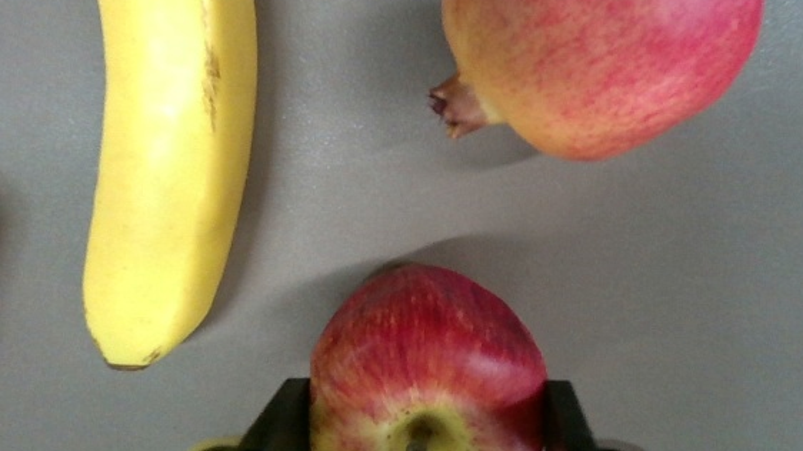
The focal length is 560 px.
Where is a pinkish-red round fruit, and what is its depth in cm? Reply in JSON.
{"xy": [602, 3], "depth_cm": 11.0}
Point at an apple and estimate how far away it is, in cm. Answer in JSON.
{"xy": [430, 371], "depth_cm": 13.8}
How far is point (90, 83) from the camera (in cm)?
17.8
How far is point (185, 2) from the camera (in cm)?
13.9
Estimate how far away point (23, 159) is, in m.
0.18
